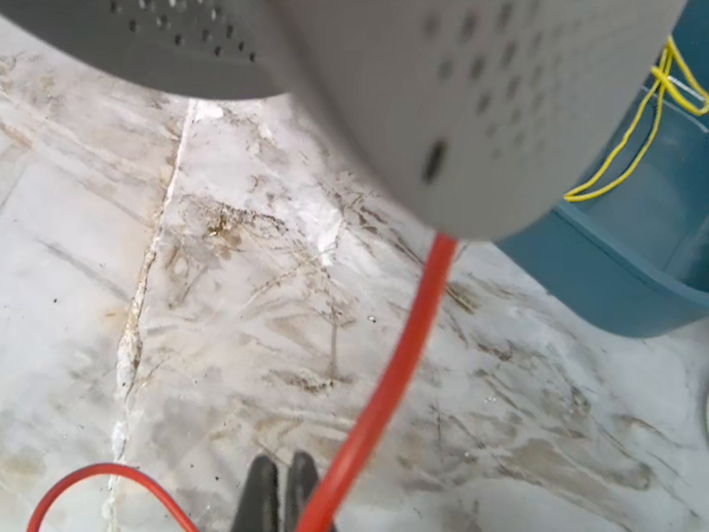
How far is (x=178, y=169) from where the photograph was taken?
0.28m

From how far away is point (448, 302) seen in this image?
285 millimetres

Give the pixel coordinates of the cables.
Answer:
(393, 369)

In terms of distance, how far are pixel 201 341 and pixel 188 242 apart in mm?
50

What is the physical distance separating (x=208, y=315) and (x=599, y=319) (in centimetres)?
19.4

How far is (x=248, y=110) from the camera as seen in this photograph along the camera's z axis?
310 mm

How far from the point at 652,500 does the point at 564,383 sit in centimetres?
5.3

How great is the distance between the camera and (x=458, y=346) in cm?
27.6

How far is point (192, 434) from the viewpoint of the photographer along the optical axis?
227 mm

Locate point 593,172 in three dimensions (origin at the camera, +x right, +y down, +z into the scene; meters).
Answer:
(0.145, -0.057, 0.342)

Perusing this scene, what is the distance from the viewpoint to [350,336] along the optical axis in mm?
264

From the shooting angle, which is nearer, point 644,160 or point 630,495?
point 630,495

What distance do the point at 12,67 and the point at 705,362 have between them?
42.1cm

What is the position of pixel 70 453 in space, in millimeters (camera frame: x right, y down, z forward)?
(-118, 72, 211)

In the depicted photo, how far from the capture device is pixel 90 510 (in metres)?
0.21

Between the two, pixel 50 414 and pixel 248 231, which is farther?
pixel 248 231

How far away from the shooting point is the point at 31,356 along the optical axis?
22.1 cm

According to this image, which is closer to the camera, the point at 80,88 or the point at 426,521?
the point at 426,521
